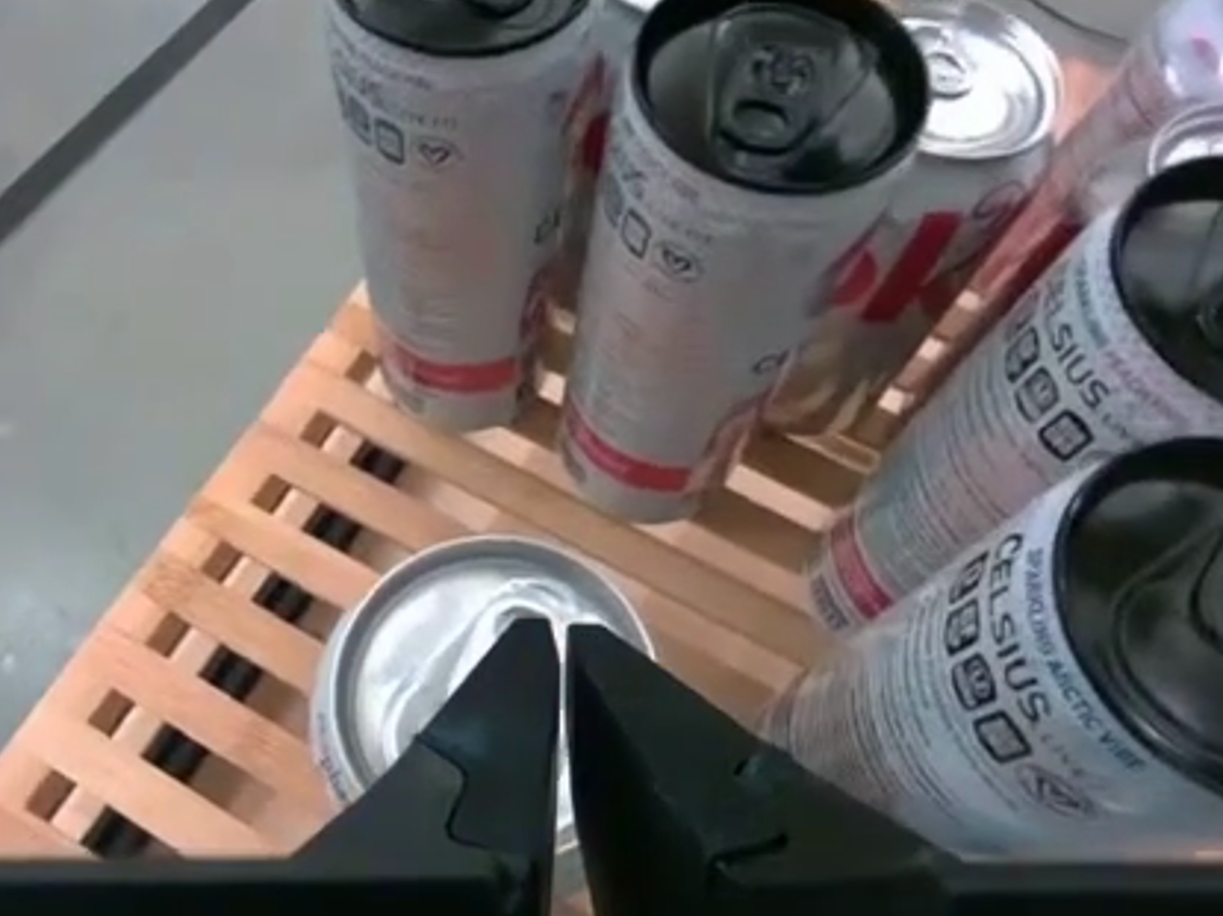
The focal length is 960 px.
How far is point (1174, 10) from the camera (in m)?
0.243
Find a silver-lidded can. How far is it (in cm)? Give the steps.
Position in the image: (419, 664)
Edges: (311, 712), (598, 574)
Size in pixels = sqrt((598 - 311)^2 + (712 - 574)^2) = 318 px
True size ≈ 5.3 cm
Depth = focal length * true size / size in pixels = 960 * 5.3 / 318 = 16.0 cm
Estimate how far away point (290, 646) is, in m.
0.282
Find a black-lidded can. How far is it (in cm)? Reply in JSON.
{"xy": [1141, 649], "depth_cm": 12.6}
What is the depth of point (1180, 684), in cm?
12.4
